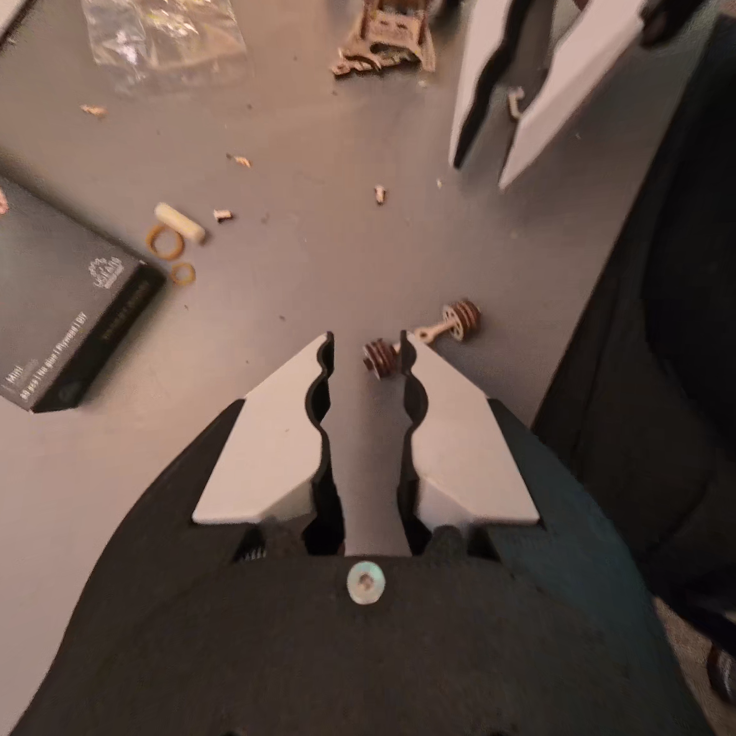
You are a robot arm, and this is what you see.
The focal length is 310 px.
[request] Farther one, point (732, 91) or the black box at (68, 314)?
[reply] point (732, 91)
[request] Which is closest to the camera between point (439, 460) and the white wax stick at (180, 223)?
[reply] point (439, 460)
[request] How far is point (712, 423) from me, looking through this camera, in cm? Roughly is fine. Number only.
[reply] 19
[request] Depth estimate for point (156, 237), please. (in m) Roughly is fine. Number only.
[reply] 0.18
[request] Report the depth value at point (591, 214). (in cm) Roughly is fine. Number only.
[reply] 21
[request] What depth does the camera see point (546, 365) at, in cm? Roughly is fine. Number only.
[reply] 20
